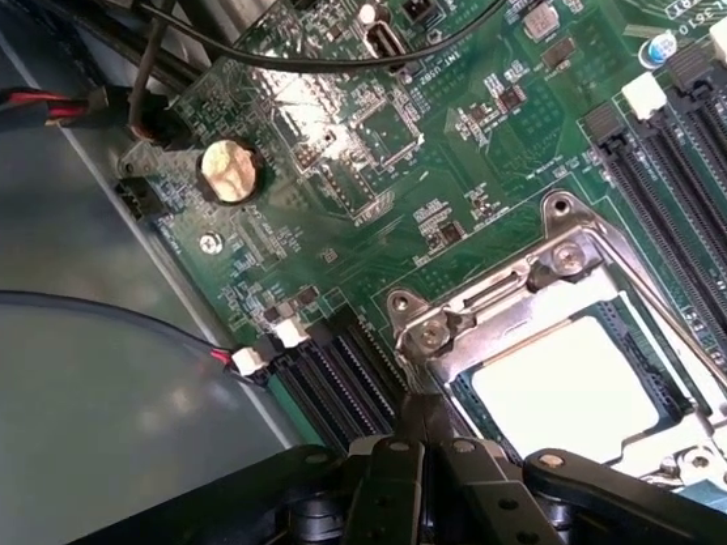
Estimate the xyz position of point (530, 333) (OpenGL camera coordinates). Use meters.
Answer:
(0.048, -0.018, -0.148)

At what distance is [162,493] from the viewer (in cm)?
14.1

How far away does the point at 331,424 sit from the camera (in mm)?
182

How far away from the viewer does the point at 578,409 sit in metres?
0.15

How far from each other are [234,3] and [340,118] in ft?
0.19

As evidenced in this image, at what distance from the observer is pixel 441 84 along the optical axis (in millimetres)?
144

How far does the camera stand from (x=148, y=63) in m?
0.14

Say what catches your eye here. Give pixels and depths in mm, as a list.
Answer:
- motherboard [394, 160]: 154 mm
- cpu [566, 386]: 148 mm

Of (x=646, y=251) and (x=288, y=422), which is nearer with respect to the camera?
(x=646, y=251)

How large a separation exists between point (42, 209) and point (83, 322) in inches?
1.49

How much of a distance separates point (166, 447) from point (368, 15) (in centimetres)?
13.2

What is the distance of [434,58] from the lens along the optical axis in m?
0.14

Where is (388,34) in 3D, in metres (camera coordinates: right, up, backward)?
(0.007, 0.061, -0.132)

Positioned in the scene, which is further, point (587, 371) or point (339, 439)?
point (339, 439)

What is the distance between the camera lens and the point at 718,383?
13.9cm

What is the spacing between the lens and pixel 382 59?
126mm

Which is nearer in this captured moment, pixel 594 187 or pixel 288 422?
pixel 594 187
